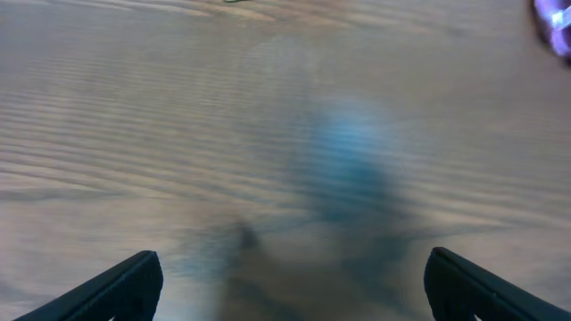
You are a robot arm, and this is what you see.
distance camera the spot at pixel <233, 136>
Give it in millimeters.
About 209 mm.

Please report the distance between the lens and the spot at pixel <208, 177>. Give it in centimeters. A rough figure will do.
About 19 cm.

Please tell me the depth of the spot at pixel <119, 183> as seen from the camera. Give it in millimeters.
About 191 mm.

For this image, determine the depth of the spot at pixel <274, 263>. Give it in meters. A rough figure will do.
About 0.17 m.

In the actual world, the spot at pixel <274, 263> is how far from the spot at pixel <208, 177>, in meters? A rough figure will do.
About 0.07 m.

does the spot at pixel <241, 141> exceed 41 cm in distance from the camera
No.

